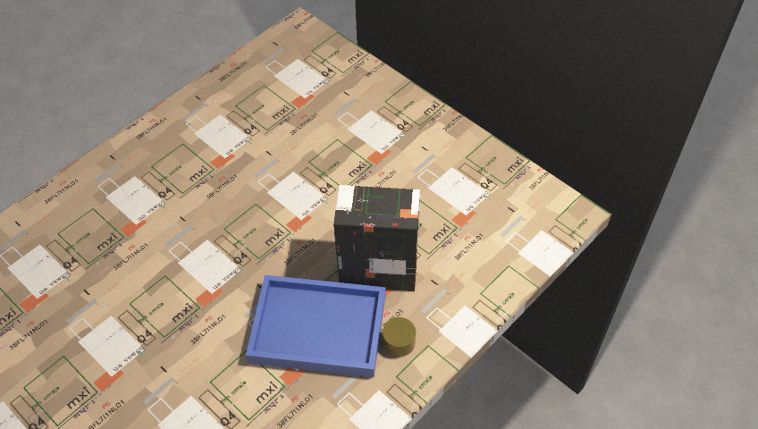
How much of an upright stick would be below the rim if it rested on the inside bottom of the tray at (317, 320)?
1.4 centimeters
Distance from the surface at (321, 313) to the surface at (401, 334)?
10.6 centimeters
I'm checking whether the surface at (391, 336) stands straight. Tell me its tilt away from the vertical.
90°
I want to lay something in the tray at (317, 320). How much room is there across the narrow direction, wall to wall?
9.6 centimeters
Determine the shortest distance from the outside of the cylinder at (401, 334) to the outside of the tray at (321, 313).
0.4 centimeters
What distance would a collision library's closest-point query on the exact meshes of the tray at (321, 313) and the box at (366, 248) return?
0.6 centimeters
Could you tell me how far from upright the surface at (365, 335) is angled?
90°
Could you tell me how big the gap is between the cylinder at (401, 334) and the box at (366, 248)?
5.1 centimeters
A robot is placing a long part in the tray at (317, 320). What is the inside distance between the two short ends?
13.5 centimeters
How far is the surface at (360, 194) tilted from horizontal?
0°
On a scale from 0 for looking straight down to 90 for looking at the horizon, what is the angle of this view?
36°
